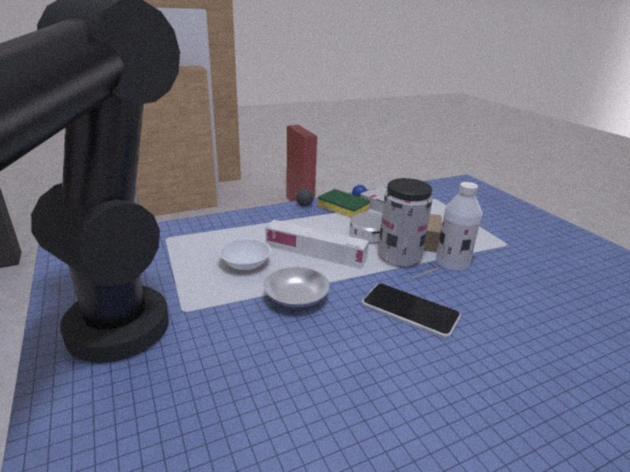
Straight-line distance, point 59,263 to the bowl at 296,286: 439 mm.
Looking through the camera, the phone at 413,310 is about 698 mm away.
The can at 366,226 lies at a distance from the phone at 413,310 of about 242 mm.
